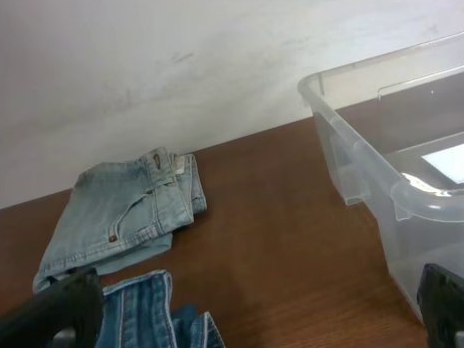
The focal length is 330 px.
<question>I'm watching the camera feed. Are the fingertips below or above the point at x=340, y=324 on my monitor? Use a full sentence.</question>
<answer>In the picture, the fingertips are above the point at x=340, y=324.</answer>
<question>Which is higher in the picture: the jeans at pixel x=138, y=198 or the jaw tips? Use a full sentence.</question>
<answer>The jeans at pixel x=138, y=198 is higher in the picture.</answer>
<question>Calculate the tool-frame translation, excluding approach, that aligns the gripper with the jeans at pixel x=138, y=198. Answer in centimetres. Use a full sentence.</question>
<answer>Move the gripper 18.1 centimeters to the left and 17.5 centimeters down.</answer>
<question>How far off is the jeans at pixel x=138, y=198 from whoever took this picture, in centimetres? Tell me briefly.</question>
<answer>It's 47.1 centimeters away.</answer>
